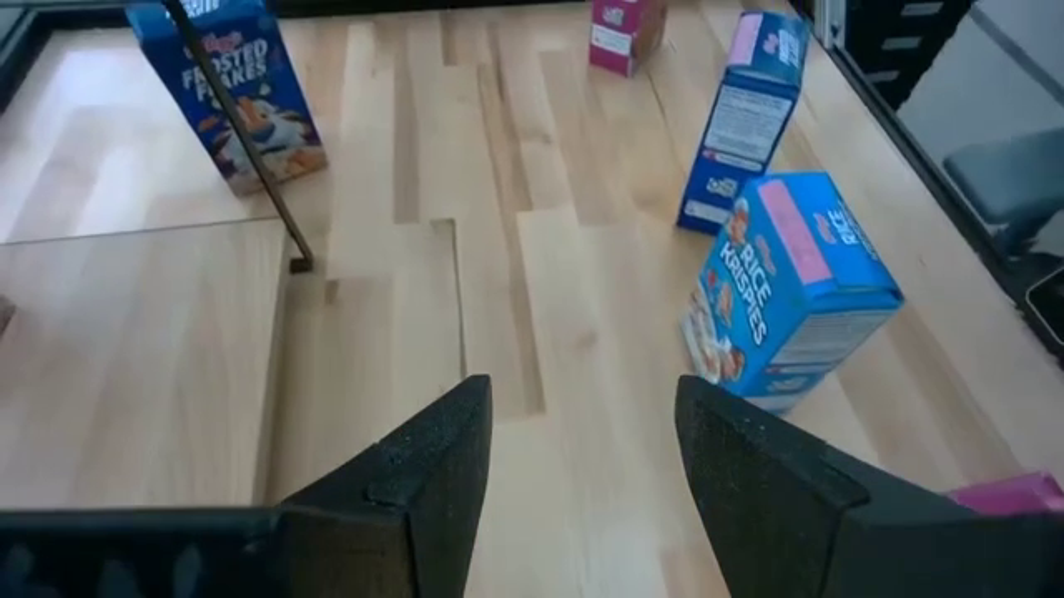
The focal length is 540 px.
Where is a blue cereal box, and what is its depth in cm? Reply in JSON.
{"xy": [795, 293], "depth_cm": 21.5}
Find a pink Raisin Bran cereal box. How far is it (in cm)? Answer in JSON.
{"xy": [629, 35], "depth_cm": 45.1}
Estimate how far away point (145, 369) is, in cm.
26.8
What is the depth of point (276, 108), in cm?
35.8
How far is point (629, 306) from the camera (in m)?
0.349
